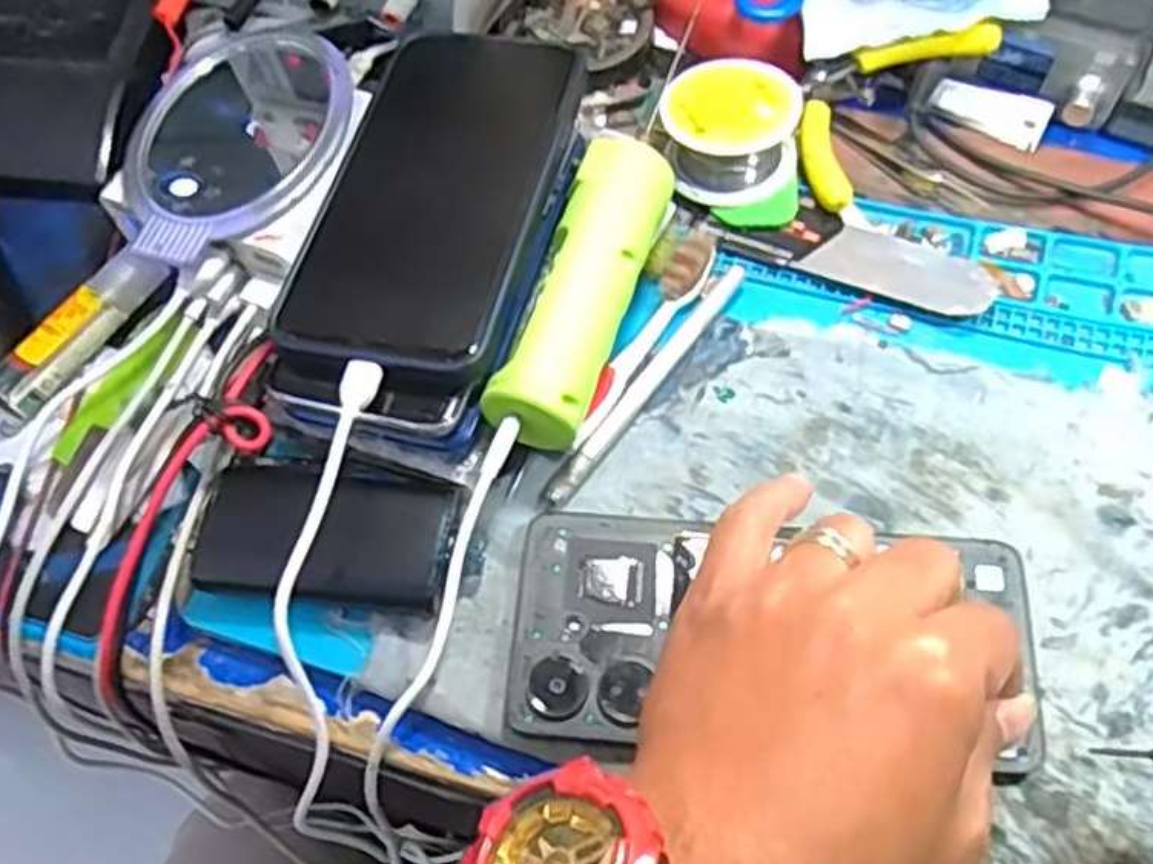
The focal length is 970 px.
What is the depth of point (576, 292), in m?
0.34
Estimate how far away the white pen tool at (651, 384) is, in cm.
36.6
